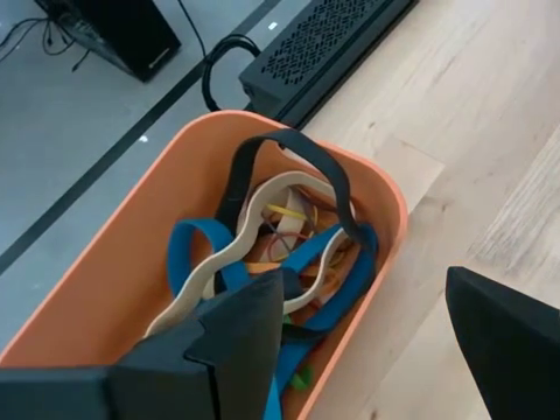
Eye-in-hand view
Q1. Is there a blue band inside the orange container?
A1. Yes, there is a blue band in the orange container.

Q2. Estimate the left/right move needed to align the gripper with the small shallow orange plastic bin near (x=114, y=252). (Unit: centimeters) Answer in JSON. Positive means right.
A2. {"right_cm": -13.3}

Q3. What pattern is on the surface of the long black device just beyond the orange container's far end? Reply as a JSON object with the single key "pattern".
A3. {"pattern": "grid of small holes"}

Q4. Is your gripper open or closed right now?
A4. It is open.

